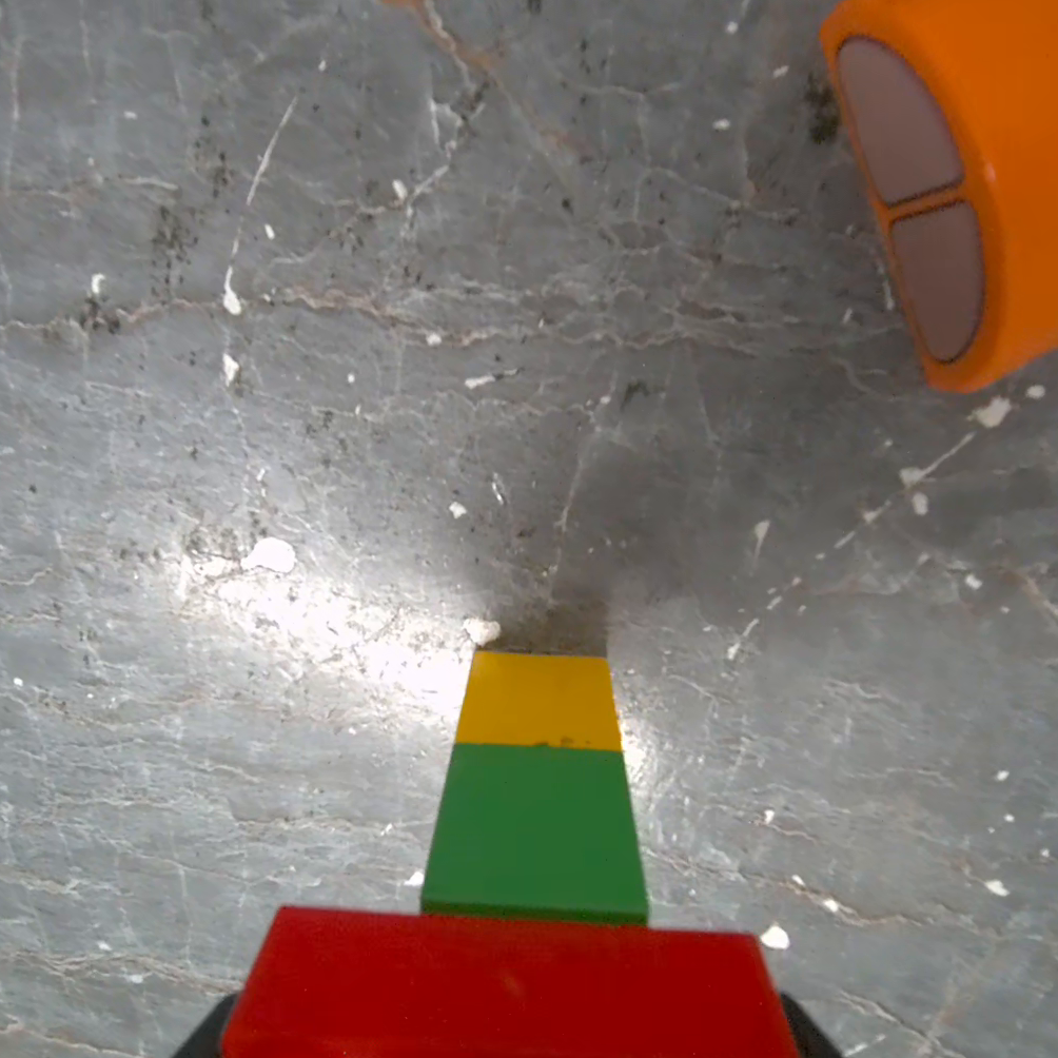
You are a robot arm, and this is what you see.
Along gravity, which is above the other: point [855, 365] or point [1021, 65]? It's point [1021, 65].
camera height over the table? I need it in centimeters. The camera is at 15.3 centimetres.
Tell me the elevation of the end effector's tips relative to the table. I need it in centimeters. The drop is 8.4 centimetres.
